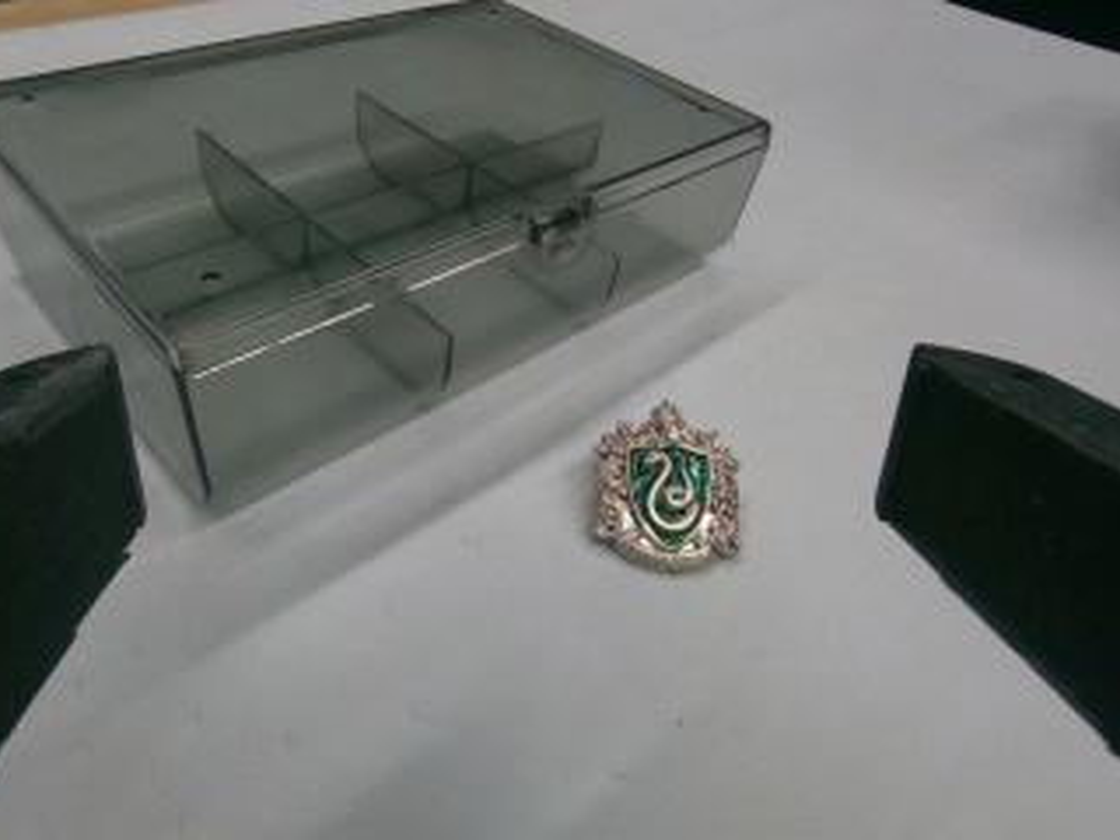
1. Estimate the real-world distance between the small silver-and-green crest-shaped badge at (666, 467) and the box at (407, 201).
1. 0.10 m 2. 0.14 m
2
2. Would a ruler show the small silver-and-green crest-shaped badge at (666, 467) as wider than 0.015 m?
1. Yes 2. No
1
